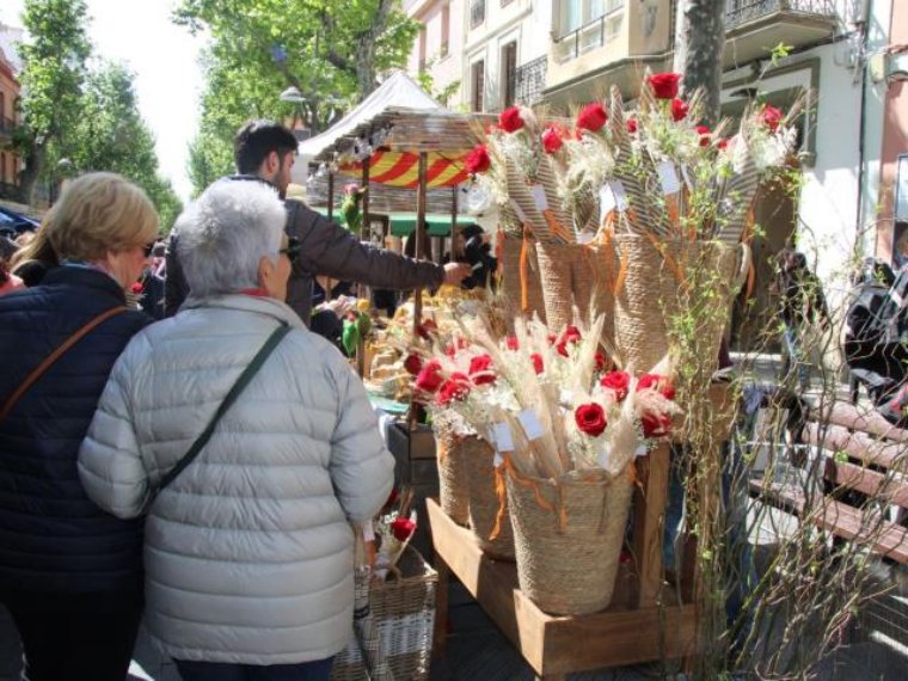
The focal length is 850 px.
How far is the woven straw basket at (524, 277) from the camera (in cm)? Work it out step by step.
Edges: (499, 229), (512, 318)
True span ~ 30.1 cm
Span in pixels = sqrt((512 - 499)**2 + (318 - 229)**2) = 90 px
Distance from the camera = focal length * true span / span in pixels = 850 * 30.1 / 90 = 284.3 cm
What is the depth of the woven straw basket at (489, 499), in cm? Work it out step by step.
Edges: (470, 436), (498, 558)
True span ~ 37.7 cm
Span in pixels = sqrt((498 - 470)**2 + (558 - 436)**2) = 125 px
Distance from the camera = focal length * true span / span in pixels = 850 * 37.7 / 125 = 256.4 cm
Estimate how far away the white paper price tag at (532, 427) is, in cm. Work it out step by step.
Edges: (524, 410), (538, 438)
True span ~ 7.6 cm
Span in pixels = sqrt((538 - 524)**2 + (438 - 410)**2) = 31 px
Distance from the camera = focal length * true span / span in pixels = 850 * 7.6 / 31 = 208.4 cm
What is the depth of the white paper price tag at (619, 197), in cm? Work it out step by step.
Edges: (614, 179), (623, 211)
True span ~ 9.0 cm
Span in pixels = sqrt((623 - 614)**2 + (211 - 179)**2) = 33 px
Distance from the camera = focal length * true span / span in pixels = 850 * 9.0 / 33 = 231.8 cm
